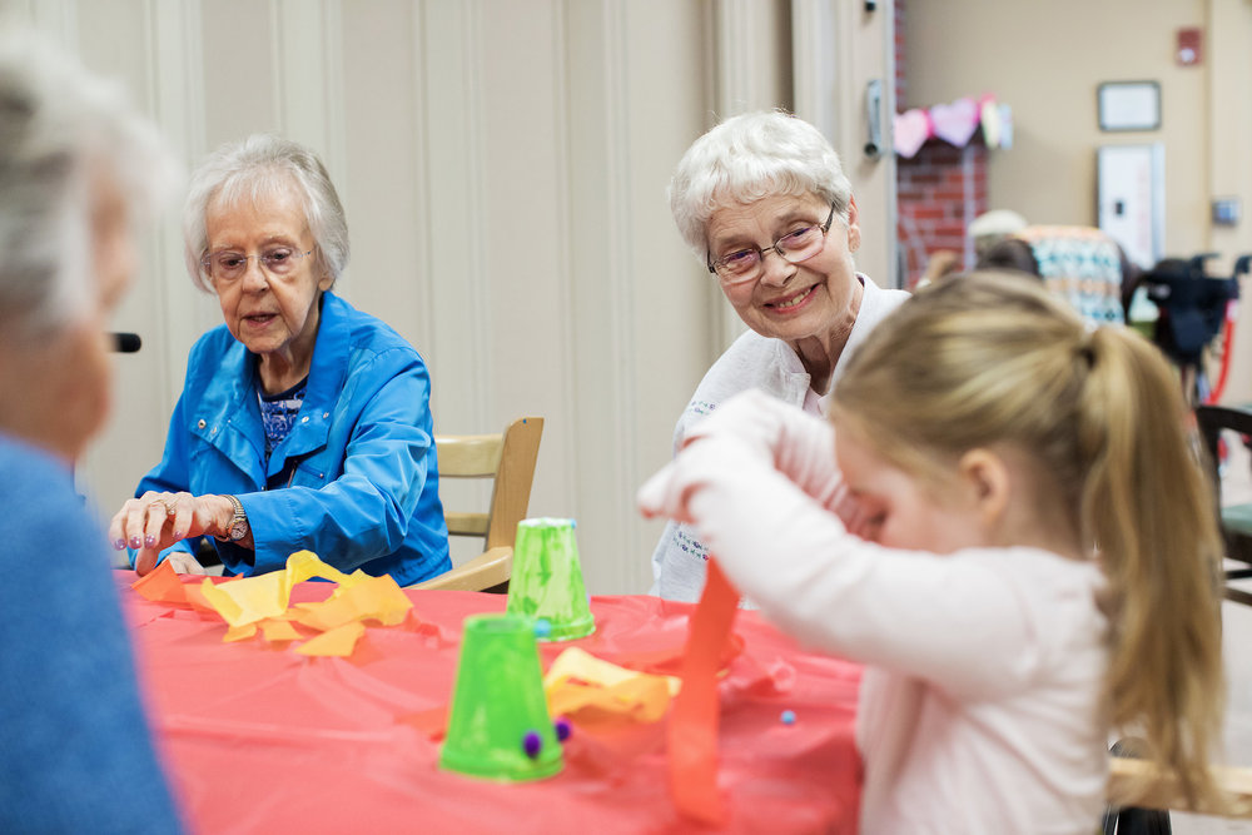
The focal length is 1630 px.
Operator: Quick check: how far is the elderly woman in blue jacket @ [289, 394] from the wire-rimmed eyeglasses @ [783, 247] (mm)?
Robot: 559 millimeters
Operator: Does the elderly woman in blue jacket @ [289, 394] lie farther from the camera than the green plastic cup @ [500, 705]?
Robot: Yes
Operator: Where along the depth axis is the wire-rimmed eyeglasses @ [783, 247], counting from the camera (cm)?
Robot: 165.6 centimeters
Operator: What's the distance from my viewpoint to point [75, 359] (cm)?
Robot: 91.7 centimeters
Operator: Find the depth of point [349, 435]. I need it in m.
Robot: 1.699 meters
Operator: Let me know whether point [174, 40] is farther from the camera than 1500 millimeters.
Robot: Yes
